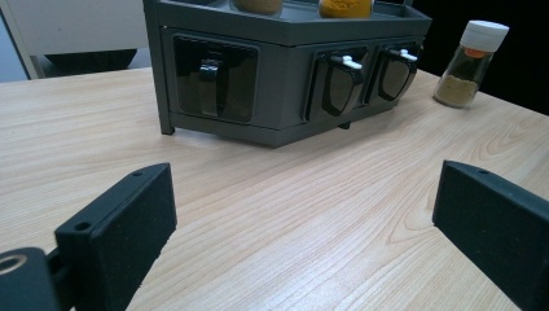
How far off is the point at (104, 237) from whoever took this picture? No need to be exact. 58 mm.
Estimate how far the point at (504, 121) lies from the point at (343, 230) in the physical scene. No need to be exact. 497 mm.
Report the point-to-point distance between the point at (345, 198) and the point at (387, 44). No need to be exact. 236 mm.
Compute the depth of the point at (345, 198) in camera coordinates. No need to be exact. 314 mm.
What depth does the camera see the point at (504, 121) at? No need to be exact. 553 mm.
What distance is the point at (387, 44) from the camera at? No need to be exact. 397 mm.
